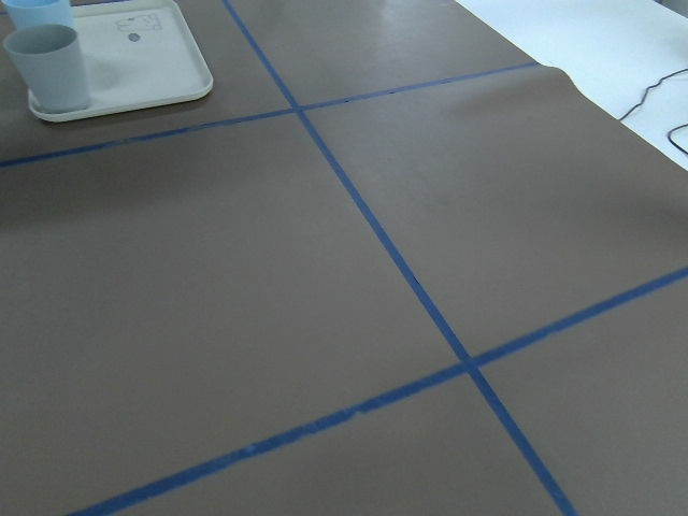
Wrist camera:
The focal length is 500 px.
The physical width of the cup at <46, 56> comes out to 69 mm.
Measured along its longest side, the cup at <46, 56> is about 98 mm.
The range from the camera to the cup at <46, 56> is 540 mm.
